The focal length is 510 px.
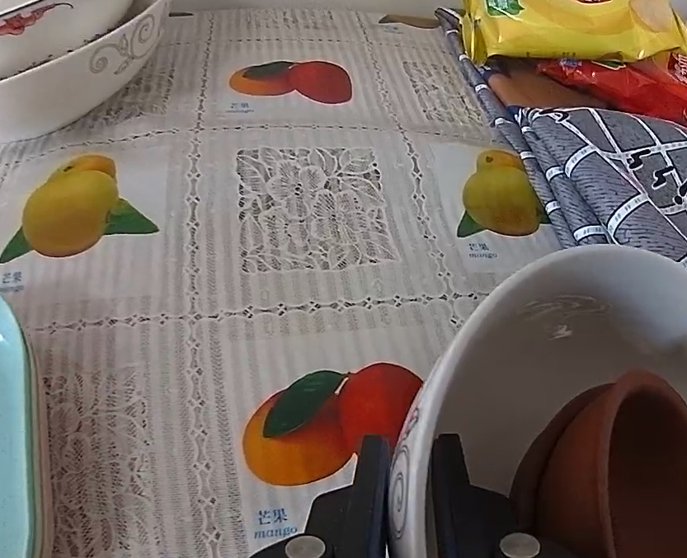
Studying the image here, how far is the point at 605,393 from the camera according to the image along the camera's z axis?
0.317 ft

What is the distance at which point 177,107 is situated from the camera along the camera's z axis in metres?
0.298

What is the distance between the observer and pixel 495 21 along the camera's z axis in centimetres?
33.0

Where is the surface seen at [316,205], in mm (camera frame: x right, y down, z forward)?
(-15, -39, 268)

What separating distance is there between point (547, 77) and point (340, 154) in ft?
0.701

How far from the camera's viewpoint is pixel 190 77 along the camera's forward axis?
319 millimetres

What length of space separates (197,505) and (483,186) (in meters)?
0.230

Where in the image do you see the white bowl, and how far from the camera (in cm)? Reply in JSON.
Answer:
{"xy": [607, 325], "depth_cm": 12.3}

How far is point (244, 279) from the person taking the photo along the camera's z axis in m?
0.236

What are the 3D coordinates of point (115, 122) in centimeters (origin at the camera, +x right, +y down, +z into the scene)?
(-14.4, -9.9, 28.5)

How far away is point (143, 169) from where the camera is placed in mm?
258

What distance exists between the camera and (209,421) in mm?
196

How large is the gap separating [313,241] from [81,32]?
7.26 inches

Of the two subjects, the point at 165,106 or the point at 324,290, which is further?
the point at 165,106

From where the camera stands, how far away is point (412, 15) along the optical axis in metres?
0.433

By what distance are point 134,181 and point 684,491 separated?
27.4 cm

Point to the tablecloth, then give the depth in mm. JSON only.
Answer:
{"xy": [294, 210], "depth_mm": 264}

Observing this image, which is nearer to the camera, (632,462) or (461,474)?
(461,474)
